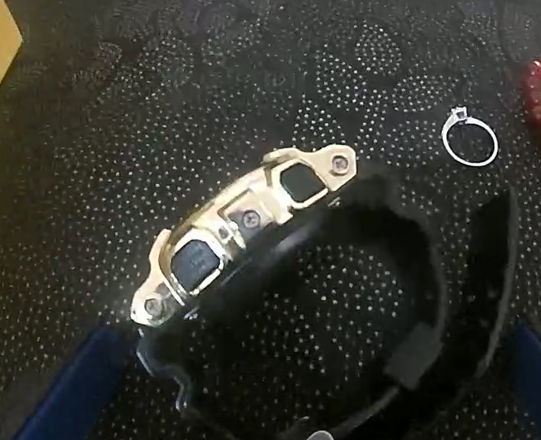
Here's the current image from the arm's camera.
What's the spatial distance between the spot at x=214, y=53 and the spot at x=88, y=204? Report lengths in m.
0.073
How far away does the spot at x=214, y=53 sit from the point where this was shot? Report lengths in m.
0.167
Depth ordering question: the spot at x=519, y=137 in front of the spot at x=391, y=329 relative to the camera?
No.
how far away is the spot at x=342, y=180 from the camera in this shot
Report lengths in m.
0.088
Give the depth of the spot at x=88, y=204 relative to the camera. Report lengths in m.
0.138
